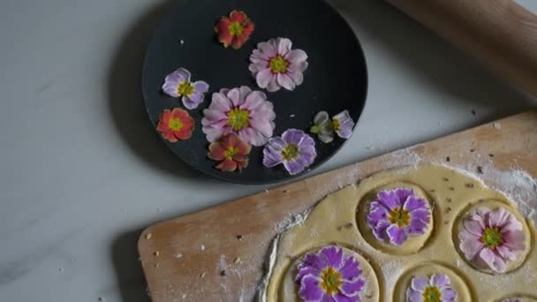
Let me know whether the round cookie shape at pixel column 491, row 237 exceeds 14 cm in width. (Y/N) N.
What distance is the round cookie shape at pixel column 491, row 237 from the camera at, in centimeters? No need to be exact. That's 61 cm.
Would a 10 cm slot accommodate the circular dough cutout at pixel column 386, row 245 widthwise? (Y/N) Y.
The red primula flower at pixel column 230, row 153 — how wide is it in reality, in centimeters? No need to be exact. 3 cm wide.
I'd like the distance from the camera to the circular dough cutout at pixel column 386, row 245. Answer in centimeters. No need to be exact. Depth: 61 cm.
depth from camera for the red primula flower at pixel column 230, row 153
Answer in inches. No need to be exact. The red primula flower at pixel column 230, row 153 sits about 25 in away.
